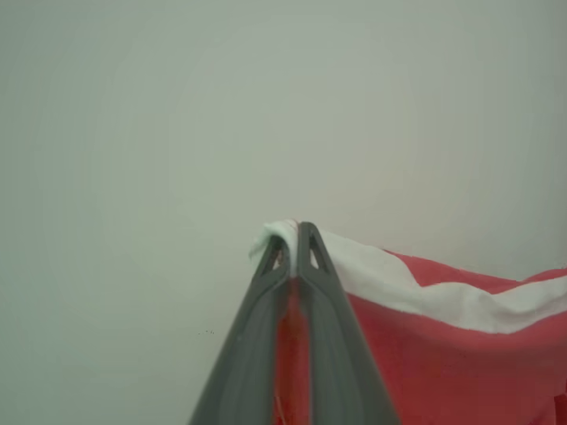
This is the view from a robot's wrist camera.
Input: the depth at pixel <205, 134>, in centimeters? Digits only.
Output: 24.8
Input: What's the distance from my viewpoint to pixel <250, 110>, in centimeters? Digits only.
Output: 26.4
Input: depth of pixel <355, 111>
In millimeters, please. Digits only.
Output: 337
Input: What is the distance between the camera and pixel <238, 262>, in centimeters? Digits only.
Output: 26.5
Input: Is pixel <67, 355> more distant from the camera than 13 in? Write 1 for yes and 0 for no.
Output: 0
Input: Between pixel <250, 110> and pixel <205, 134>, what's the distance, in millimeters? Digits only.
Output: 48
